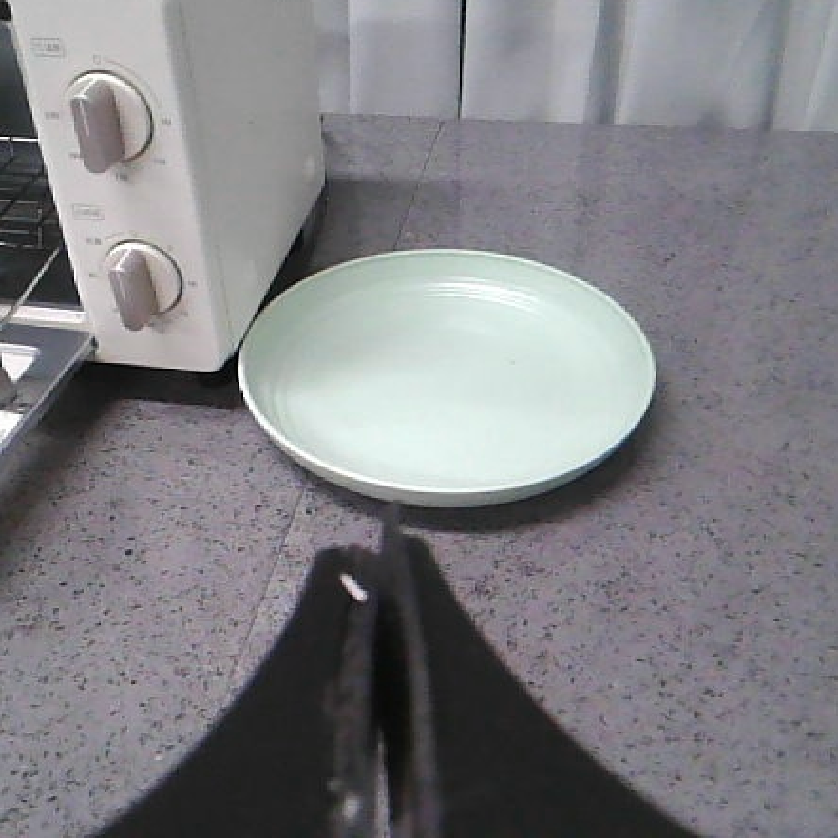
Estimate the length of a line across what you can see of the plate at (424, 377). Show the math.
Actual size ~ 18.9 cm
Edges: (240, 378), (654, 378)
Size in the image = 654 - 240 = 414 px
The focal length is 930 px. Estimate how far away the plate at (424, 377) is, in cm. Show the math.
Depth = focal length * actual size / size in the image = 930 * 18.9 / 414 = 42.5 cm
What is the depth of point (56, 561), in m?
0.385
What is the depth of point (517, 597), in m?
0.361
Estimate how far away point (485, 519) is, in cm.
39.4
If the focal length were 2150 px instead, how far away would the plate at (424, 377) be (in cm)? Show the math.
Depth = focal length * actual size / size in the image = 2150 * 18.9 / 414 = 98.2 cm
